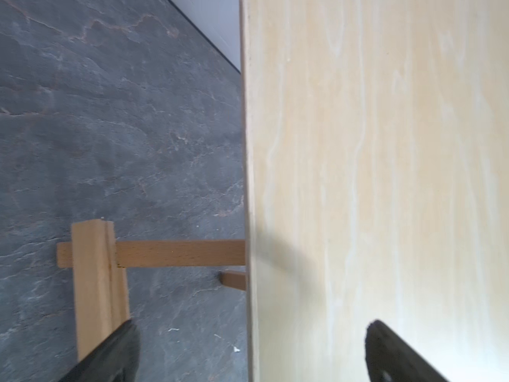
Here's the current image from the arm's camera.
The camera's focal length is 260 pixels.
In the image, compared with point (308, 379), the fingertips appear higher.
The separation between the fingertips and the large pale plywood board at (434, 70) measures 16.3 cm.
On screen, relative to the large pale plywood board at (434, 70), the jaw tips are lower.
